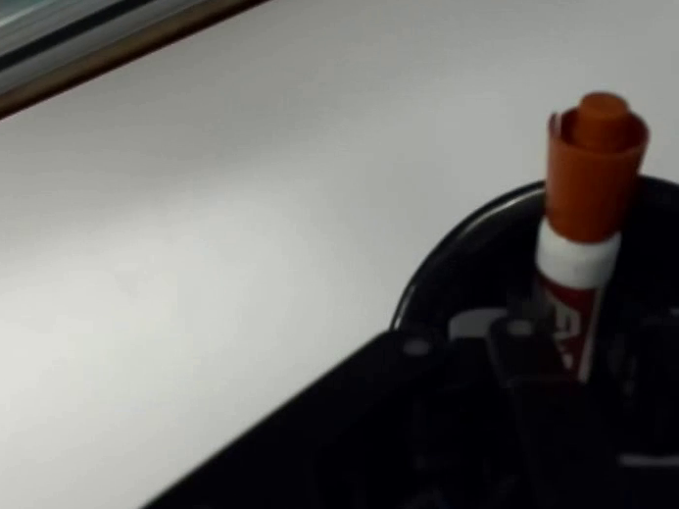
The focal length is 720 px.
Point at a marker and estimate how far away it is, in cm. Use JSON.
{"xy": [600, 135], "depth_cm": 13.3}
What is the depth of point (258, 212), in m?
0.273
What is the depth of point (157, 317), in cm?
27.5
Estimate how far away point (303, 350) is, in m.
0.264
